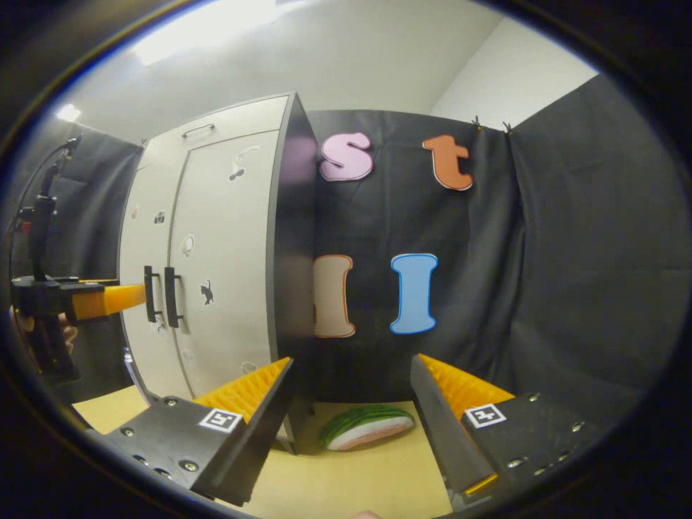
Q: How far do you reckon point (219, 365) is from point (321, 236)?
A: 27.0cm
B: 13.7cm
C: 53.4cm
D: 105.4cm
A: C: 53.4cm
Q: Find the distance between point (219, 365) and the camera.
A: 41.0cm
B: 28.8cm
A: A: 41.0cm
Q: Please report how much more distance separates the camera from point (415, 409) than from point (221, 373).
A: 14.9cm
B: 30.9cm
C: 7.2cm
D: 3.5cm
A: B: 30.9cm
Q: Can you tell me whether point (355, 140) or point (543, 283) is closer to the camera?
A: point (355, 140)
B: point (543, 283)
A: B: point (543, 283)
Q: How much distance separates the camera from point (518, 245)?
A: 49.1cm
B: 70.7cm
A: B: 70.7cm
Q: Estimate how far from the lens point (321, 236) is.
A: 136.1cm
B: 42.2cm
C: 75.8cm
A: C: 75.8cm
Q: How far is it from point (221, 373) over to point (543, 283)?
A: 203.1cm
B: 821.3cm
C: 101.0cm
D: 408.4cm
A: C: 101.0cm
